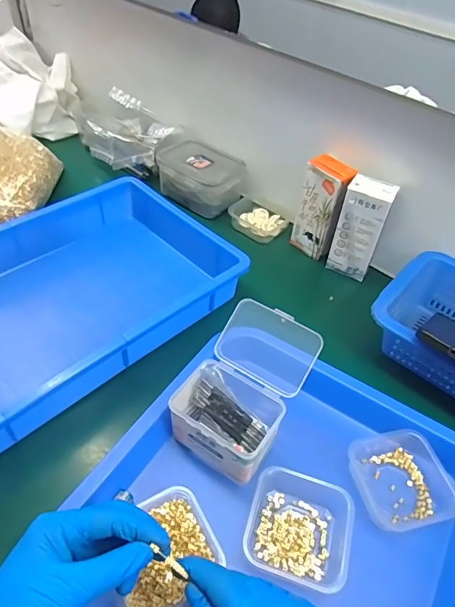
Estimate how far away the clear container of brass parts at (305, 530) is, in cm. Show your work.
Opposite edges: (247, 519), (350, 551)
True span ≈ 9.0 cm
Apparent span = √((350 - 247)² + (551 - 519)²) = 108 px
Focal length ≈ 440 px
Depth = focal length × true span / apparent span = 440 × 9.0 / 108 = 36.7 cm
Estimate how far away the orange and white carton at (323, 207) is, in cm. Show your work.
Opposite edges: (335, 158), (302, 251)
True span ≈ 13.4 cm
Apparent span = √((335 - 302)² + (251 - 158)²) = 99 px
Depth = focal length × true span / apparent span = 440 × 13.4 / 99 = 59.6 cm
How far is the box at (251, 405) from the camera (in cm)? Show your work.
Opposite edges: (289, 314), (199, 460)
True span ≈ 16.5 cm
Apparent span = √((289 - 199)² + (460 - 314)²) = 172 px
Depth = focal length × true span / apparent span = 440 × 16.5 / 172 = 42.2 cm
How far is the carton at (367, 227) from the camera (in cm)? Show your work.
Opposite edges: (377, 180), (340, 272)
True span ≈ 12.9 cm
Apparent span = √((377 - 340)² + (272 - 180)²) = 99 px
Depth = focal length × true span / apparent span = 440 × 12.9 / 99 = 57.3 cm
